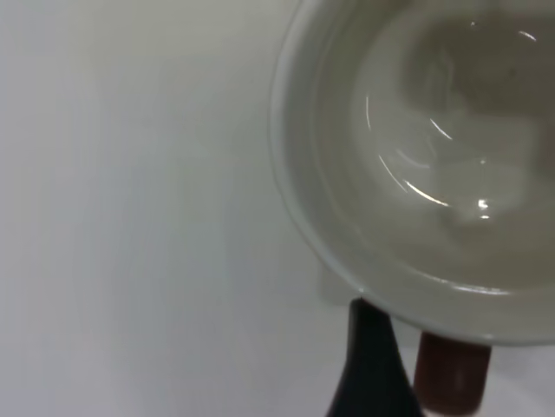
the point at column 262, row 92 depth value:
0.216 meters.
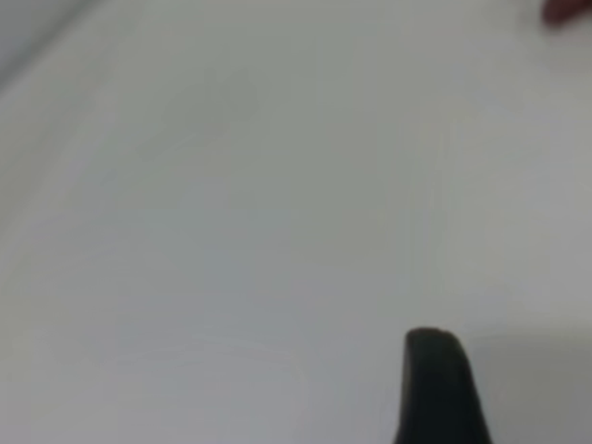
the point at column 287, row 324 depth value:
0.645 meters.
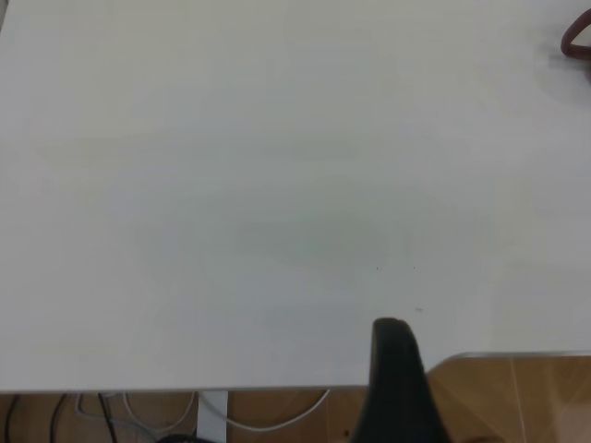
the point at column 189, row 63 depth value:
0.581 meters.
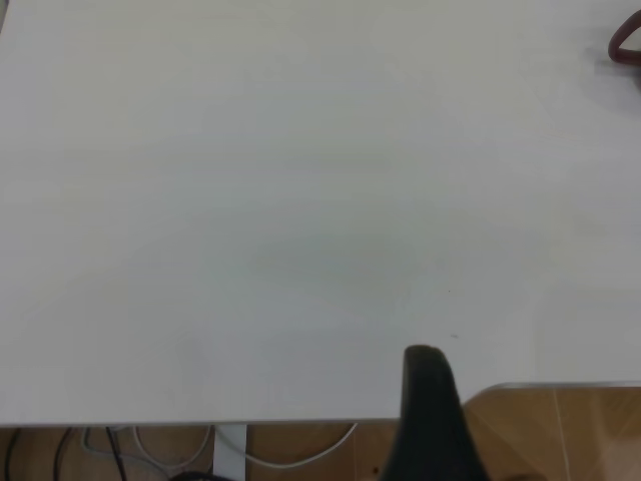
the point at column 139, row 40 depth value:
0.596 meters.
